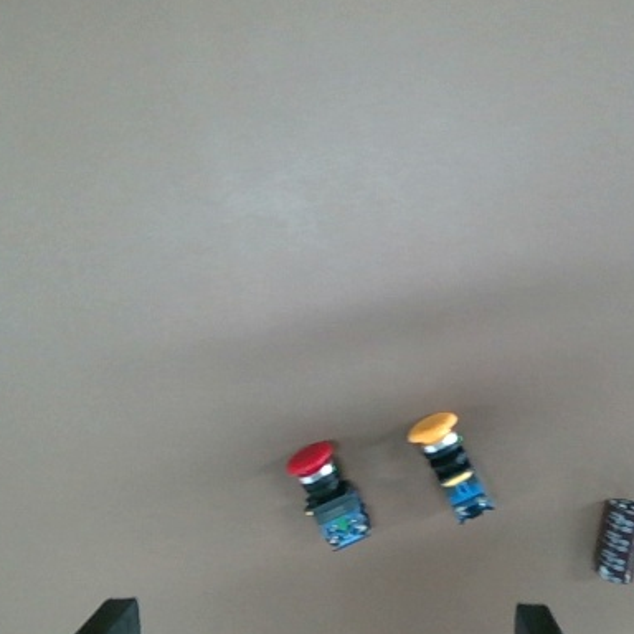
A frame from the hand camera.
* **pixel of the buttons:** 342,517
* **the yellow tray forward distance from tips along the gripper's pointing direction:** Yellow tray not found.
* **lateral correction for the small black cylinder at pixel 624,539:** Right.
